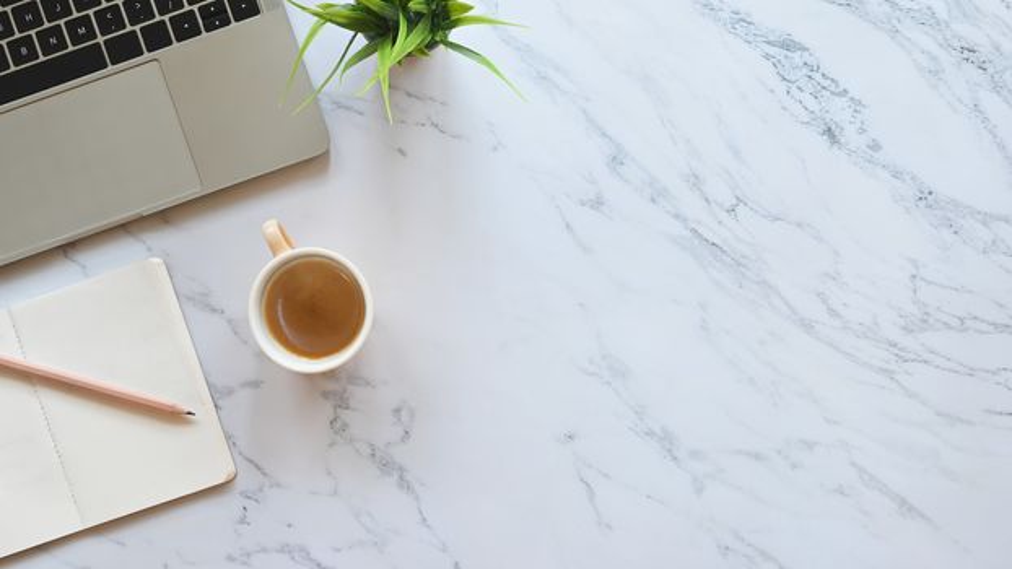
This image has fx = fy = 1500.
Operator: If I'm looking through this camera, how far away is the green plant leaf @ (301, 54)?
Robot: 76.8 cm
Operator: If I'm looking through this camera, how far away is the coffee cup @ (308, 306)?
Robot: 82.3 cm
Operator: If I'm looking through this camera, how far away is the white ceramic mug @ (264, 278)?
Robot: 80.0 cm
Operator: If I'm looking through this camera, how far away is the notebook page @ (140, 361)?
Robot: 83.6 cm
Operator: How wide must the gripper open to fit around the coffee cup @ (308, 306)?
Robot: 6.7 cm
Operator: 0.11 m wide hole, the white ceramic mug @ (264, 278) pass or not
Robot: yes
